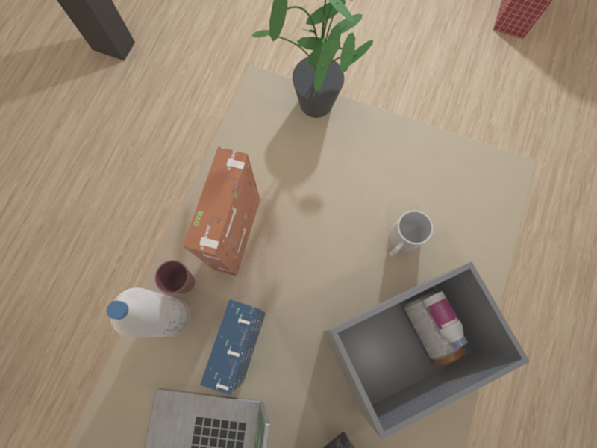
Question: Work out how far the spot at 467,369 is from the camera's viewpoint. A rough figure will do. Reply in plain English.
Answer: Looking through the camera, the spot at 467,369 is about 83 cm away.

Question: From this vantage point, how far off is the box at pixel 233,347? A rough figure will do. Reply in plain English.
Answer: From where the picture was taken, the box at pixel 233,347 is about 76 cm away.

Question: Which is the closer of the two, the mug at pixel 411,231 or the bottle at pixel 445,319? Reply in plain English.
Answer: From the camera's viewpoint, the closer of the mug at pixel 411,231 and the bottle at pixel 445,319 is the bottle.

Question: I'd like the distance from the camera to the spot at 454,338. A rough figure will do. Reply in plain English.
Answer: The estimated depth of the spot at 454,338 from the camera is 83 cm.

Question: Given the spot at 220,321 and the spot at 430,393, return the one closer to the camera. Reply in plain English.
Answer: Of the spot at 220,321 and the spot at 430,393, nearest the camera position is the spot at 430,393.

